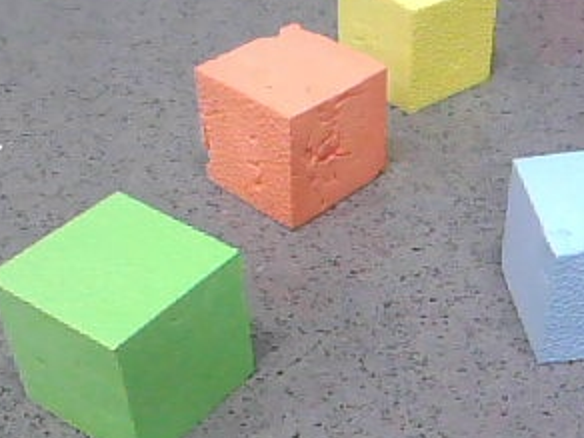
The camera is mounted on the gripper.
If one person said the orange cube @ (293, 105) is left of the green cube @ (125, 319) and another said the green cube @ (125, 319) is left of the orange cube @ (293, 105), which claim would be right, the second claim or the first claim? the second claim
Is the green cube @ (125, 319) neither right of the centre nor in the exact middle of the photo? yes
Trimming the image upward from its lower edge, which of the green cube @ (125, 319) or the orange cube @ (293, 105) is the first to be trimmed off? the green cube
